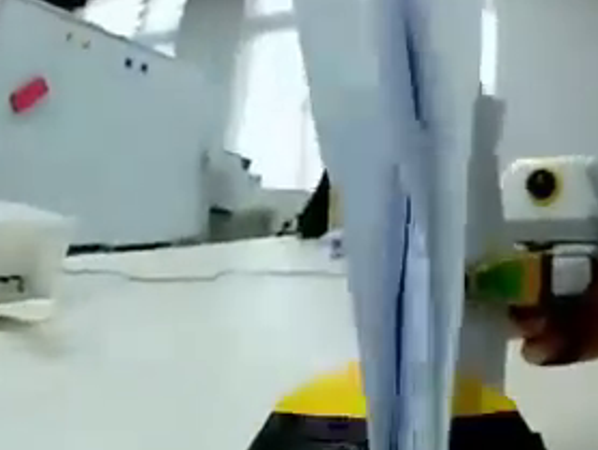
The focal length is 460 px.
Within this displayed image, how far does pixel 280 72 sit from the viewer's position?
2.87 m

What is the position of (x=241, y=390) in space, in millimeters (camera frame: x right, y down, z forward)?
(-74, 200, 522)

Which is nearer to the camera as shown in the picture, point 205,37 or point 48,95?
point 48,95

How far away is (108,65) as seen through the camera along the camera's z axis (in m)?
1.17

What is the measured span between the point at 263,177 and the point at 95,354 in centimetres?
243.9

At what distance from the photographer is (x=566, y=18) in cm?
196.3

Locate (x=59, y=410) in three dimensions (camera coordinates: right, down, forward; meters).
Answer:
(-0.256, 0.198, 0.399)

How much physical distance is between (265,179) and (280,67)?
0.74 metres

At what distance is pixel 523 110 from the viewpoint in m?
2.13

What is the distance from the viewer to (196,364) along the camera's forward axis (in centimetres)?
58.1

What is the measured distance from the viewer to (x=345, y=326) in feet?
2.61

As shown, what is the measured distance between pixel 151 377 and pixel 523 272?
0.47 metres

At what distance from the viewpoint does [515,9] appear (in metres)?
2.11

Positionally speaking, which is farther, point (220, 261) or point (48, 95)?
point (220, 261)

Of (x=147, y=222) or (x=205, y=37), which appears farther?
(x=205, y=37)

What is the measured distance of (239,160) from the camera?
255.8 centimetres

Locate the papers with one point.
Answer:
[399,177]

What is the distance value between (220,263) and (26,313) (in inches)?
27.16
